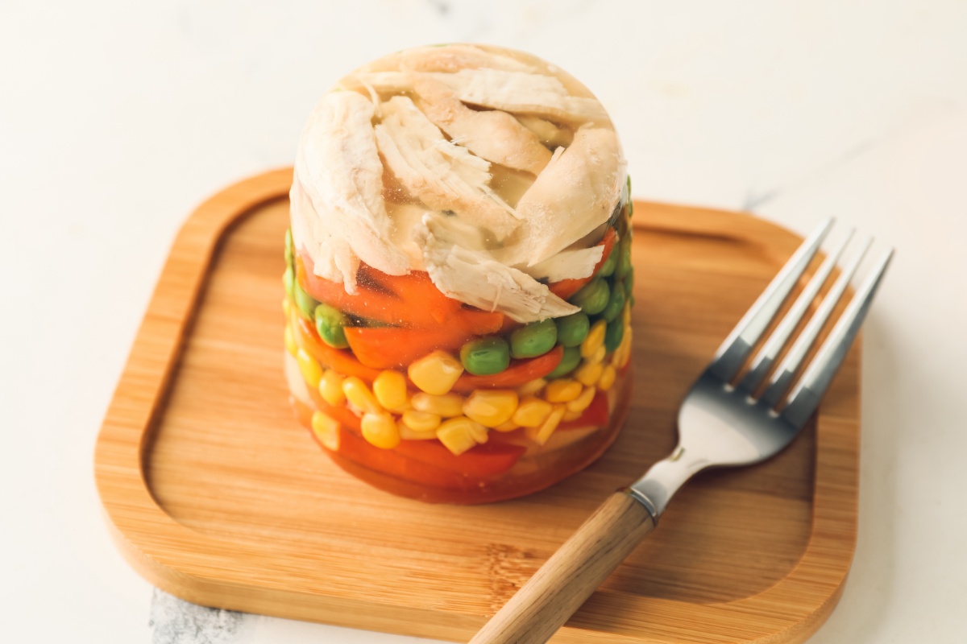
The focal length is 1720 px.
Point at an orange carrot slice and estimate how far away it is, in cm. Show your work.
Location: (512, 373)
Endpoints: (454, 390), (562, 354)
Size in the image = √((562 - 454)² + (390 - 354)²) = 114 px
Real size ≈ 2.5 cm
Distance = focal length × real size / size in the image = 1720 × 2.5 / 114 = 37.7 cm
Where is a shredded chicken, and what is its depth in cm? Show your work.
Location: (458, 178)
Endpoints: (296, 163), (620, 189)
Size in the image = √((620 - 296)² + (189 - 163)²) = 325 px
Real size ≈ 7.0 cm
Distance = focal length × real size / size in the image = 1720 × 7.0 / 325 = 37.0 cm
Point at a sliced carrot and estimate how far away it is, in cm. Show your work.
Location: (397, 300)
Endpoints: (296, 275), (502, 324)
Size in the image = √((502 - 296)² + (324 - 275)²) = 212 px
Real size ≈ 4.5 cm
Distance = focal length × real size / size in the image = 1720 × 4.5 / 212 = 36.5 cm
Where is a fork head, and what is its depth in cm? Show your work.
Location: (754, 398)
Endpoints: (653, 514), (867, 240)
Size in the image = √((867 - 653)² + (514 - 240)²) = 348 px
Real size ≈ 8.5 cm
Distance = focal length × real size / size in the image = 1720 × 8.5 / 348 = 42.0 cm
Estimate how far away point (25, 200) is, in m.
0.50
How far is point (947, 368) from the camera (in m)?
0.45
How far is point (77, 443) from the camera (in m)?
0.42
